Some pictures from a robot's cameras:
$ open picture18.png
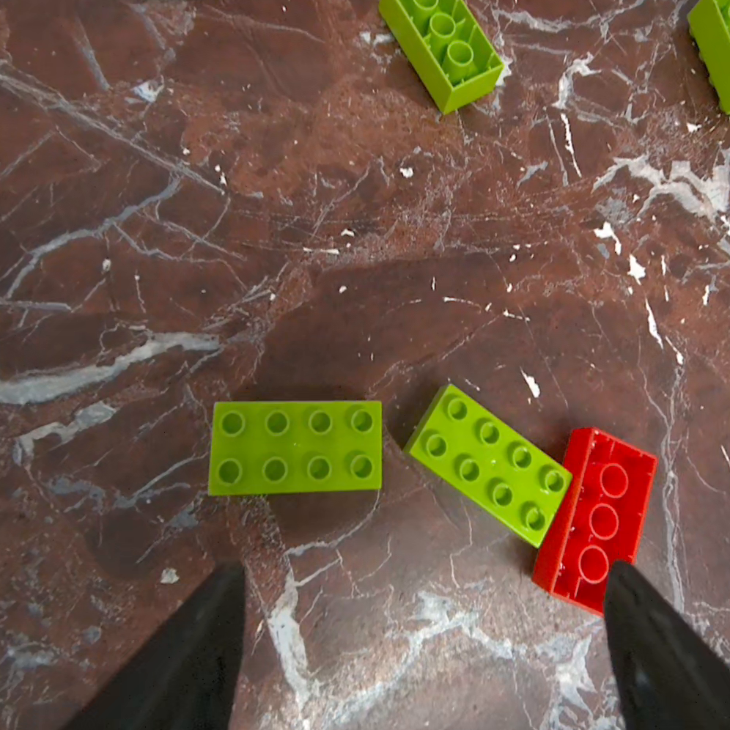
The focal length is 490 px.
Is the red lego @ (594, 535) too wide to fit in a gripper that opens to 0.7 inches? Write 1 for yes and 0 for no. 1
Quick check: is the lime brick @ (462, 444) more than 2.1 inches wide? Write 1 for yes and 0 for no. 0
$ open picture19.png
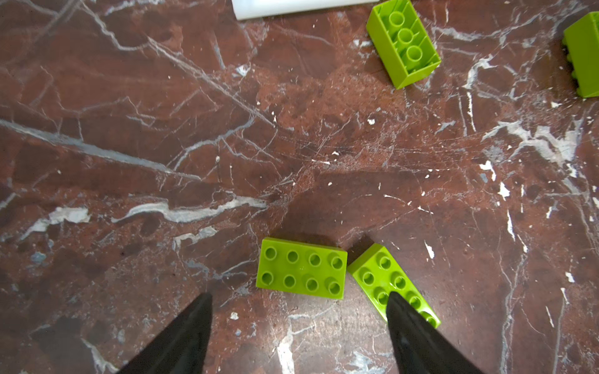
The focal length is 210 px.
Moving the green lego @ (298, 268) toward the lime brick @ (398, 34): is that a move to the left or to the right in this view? Right.
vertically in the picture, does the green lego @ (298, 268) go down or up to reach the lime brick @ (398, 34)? Up.
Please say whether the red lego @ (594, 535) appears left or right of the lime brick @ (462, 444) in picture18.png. Right.
